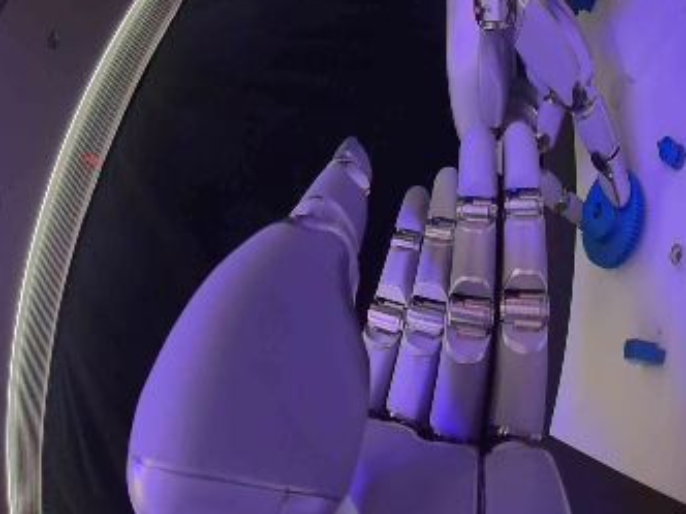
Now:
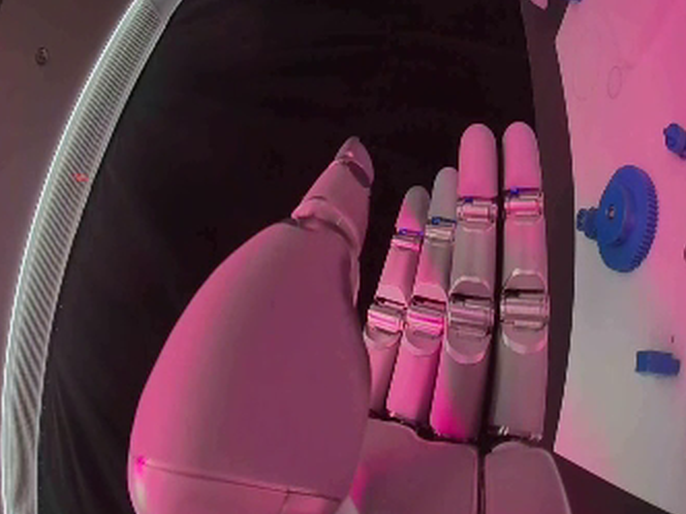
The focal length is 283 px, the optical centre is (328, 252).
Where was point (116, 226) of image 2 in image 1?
[126, 208]
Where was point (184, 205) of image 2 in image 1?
[195, 190]
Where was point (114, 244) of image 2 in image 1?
[124, 227]
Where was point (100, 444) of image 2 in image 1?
[106, 424]
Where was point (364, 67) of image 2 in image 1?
[376, 60]
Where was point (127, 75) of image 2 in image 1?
[137, 59]
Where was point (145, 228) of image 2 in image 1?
[155, 211]
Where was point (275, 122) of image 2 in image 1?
[287, 111]
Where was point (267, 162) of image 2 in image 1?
[278, 150]
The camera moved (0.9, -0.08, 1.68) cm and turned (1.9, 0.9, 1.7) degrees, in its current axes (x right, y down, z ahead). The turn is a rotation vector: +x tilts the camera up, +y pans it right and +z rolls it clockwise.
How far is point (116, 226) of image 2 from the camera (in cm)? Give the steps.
Match in image 1: (126, 208)
Lens distortion: too large to triangulate
Depth ≈ 90.4 cm
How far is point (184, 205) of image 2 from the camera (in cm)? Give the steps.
Match in image 1: (195, 190)
Lens distortion: too large to triangulate
Depth ≈ 78.0 cm
